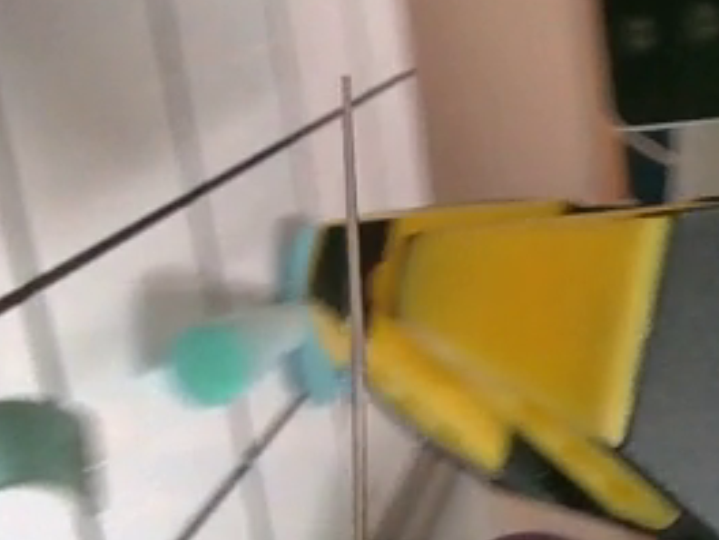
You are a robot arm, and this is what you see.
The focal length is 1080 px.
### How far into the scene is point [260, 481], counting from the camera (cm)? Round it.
about 40 cm

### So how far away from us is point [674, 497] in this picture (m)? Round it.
about 0.16 m

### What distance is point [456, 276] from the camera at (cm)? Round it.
about 17 cm

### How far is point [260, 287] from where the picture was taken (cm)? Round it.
about 41 cm

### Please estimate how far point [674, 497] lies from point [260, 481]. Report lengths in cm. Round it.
about 26 cm

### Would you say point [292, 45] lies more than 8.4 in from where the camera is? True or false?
true

